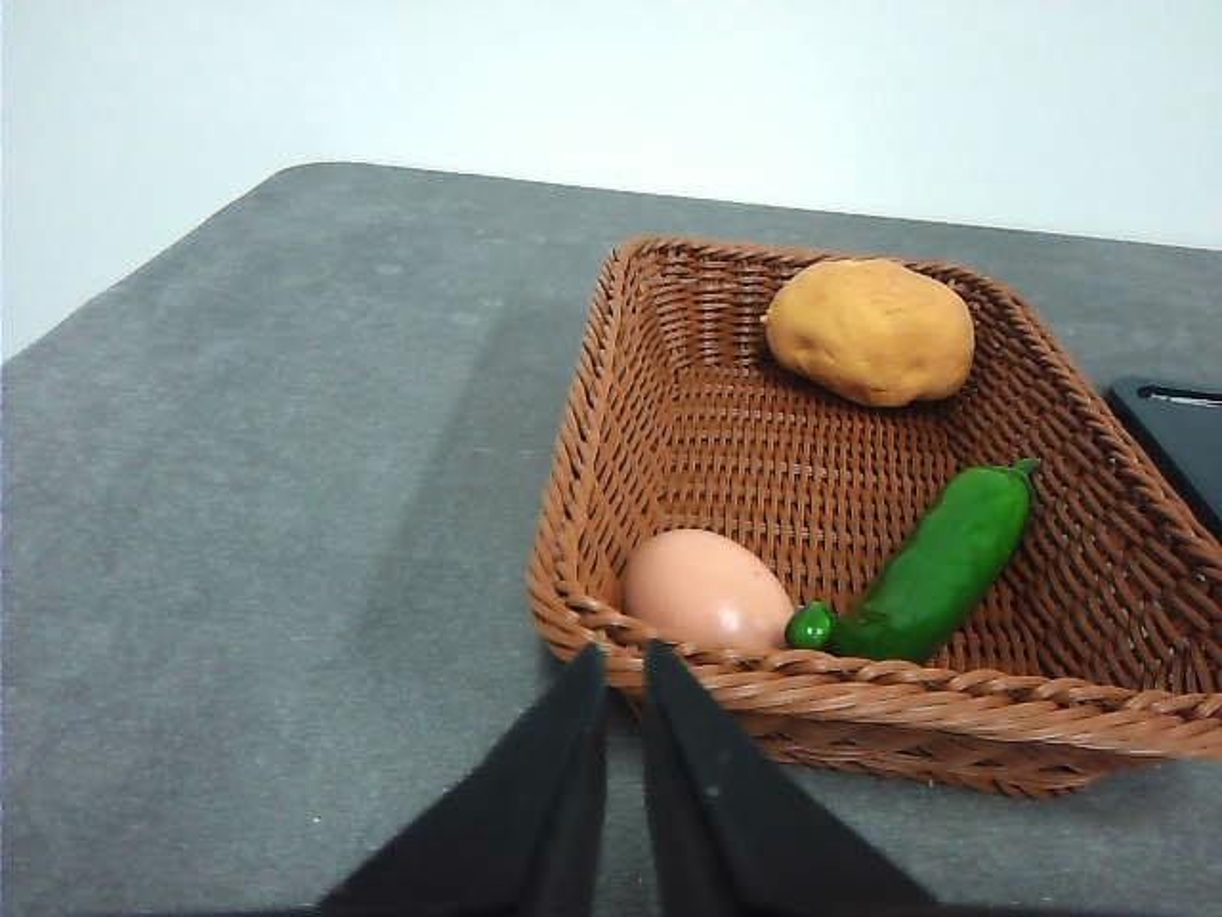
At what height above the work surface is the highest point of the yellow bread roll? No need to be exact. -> approximately 0.07m
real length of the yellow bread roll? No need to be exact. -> approximately 0.09m
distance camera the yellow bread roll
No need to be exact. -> approximately 0.37m
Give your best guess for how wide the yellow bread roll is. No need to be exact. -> approximately 0.06m
